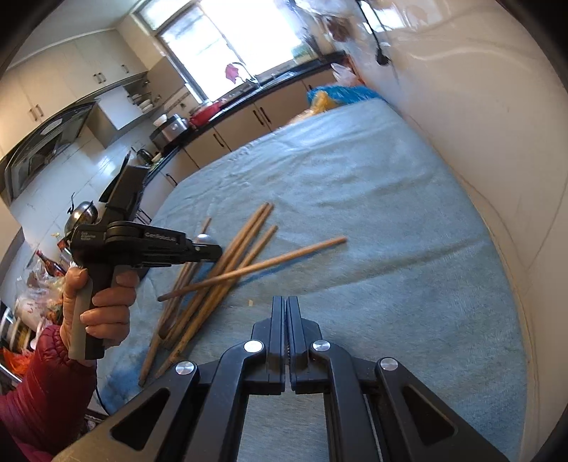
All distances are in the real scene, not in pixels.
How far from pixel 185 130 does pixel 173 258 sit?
1.750 m

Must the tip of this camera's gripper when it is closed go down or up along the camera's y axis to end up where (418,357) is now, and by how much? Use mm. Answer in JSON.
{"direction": "down", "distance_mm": 37}

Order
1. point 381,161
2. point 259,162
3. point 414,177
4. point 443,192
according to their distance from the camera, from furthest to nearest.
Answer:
point 259,162 → point 381,161 → point 414,177 → point 443,192

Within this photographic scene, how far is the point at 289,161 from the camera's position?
14.52 inches

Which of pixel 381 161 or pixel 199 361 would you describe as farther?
pixel 381 161

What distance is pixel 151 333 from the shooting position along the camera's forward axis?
10.03 inches

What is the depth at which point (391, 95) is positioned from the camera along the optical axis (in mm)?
553

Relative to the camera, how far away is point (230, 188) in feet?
1.380

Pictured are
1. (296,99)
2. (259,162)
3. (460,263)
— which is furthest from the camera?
(296,99)

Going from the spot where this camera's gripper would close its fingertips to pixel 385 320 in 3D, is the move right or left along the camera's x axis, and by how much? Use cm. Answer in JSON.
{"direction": "right", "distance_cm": 7.4}

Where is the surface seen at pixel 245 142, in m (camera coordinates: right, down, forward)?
(-0.259, -0.772, 1.496)

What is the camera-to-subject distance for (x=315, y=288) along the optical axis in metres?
0.185

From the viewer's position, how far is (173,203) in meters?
0.582

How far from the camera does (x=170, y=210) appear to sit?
0.546 m

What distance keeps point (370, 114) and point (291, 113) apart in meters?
1.118

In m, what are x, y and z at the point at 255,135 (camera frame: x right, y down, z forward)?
(-0.177, -0.804, 1.441)

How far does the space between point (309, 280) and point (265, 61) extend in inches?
83.14

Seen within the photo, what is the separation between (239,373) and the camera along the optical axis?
6.4cm

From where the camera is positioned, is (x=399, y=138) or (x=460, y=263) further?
(x=399, y=138)

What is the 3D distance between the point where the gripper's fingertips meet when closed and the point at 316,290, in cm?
6.2

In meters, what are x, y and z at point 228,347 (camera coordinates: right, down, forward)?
(-0.048, 0.096, 0.185)

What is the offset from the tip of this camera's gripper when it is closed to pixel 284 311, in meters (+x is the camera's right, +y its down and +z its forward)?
(0.001, -0.001, -0.017)

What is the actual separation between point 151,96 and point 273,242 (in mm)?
2461

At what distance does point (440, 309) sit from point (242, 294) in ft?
0.604

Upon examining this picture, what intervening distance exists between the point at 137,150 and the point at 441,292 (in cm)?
239.0

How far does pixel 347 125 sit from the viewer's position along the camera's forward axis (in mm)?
365

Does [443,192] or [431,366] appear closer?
[431,366]
